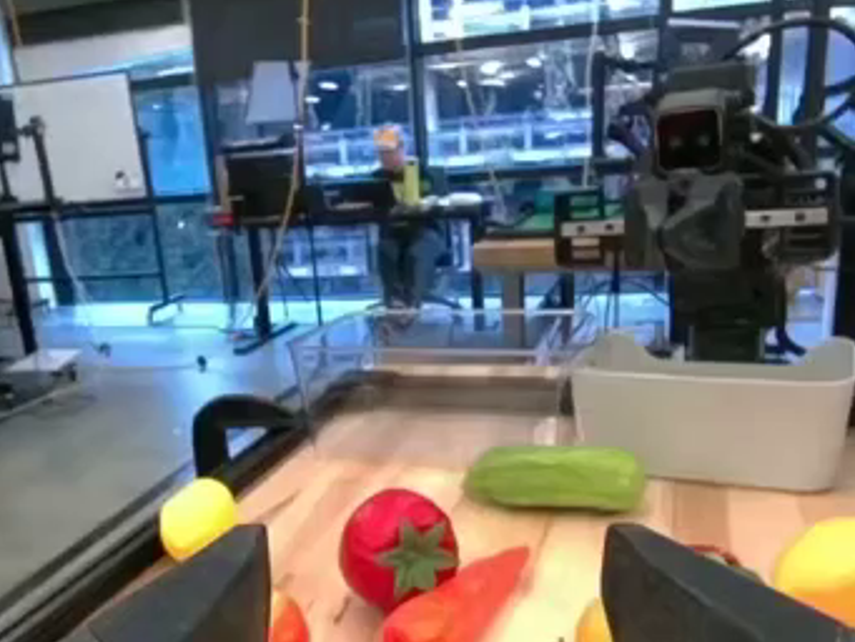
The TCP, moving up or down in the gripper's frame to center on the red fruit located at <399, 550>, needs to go 6.0 in down.
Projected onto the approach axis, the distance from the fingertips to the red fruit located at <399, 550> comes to 11.2 in.
